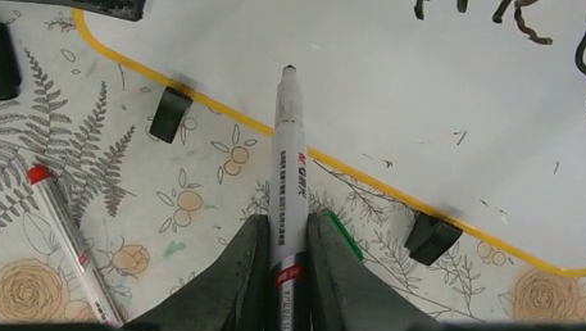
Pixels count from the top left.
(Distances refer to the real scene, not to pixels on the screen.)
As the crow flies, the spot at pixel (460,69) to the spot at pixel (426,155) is 5.1 centimetres.
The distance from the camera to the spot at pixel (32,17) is 28.8 centimetres.
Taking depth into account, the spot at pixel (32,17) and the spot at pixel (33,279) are 13.8 centimetres apart.
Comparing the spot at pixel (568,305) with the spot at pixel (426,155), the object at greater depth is the spot at pixel (568,305).
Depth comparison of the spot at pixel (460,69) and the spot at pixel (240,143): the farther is the spot at pixel (240,143).
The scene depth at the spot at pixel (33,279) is 29.3 centimetres.
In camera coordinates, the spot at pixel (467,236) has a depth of 31.9 centimetres.
